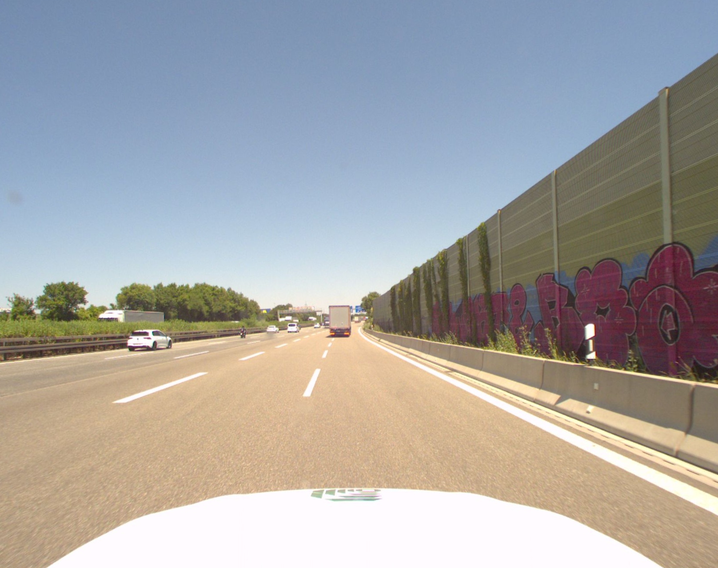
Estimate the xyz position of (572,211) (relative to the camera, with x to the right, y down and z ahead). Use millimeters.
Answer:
(5282, -1717, 11201)

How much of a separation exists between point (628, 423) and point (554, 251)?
22.9ft

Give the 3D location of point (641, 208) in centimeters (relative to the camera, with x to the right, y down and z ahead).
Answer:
(543, -139, 874)

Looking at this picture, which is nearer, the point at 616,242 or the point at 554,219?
the point at 616,242

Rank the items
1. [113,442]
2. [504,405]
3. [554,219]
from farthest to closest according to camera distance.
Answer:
[554,219] → [504,405] → [113,442]

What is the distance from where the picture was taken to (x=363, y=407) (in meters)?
8.04

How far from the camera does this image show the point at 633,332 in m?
8.88

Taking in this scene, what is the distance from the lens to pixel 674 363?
7.76m

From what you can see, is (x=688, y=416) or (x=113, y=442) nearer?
(x=688, y=416)

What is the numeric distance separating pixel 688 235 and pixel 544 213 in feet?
16.9

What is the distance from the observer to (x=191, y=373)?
14.4 metres

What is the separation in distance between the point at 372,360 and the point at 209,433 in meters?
13.1

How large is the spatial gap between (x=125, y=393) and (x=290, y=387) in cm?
402

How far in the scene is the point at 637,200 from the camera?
887cm

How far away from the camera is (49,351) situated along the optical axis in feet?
86.3

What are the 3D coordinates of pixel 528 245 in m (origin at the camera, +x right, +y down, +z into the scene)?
(5.17, -1.10, 13.62)

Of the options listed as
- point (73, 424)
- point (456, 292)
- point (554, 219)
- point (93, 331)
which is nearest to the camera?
point (73, 424)

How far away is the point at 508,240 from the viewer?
50.4ft

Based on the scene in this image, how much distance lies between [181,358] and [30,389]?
1103 cm

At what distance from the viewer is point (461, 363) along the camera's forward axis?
13.8 meters

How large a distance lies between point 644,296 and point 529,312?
5049 mm

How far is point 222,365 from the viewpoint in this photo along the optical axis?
17.3 metres

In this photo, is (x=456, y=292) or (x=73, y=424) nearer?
(x=73, y=424)
